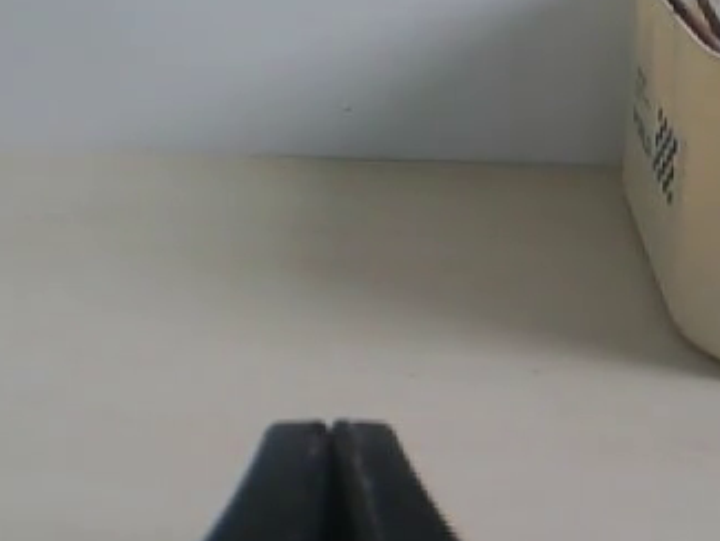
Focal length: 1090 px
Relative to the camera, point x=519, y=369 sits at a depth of 49.0 centimeters.
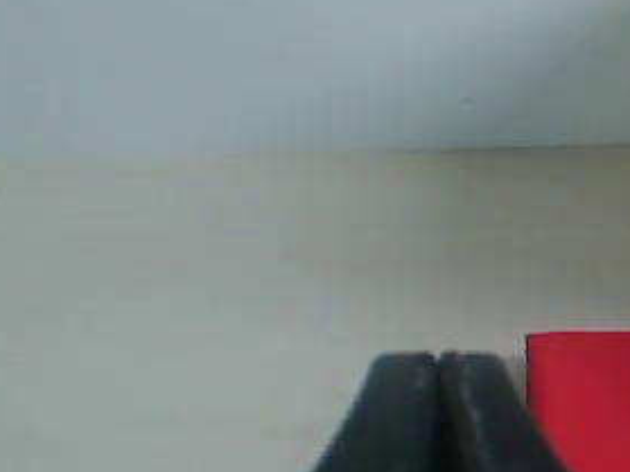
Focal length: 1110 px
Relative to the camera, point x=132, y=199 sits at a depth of 68.3 centimeters.
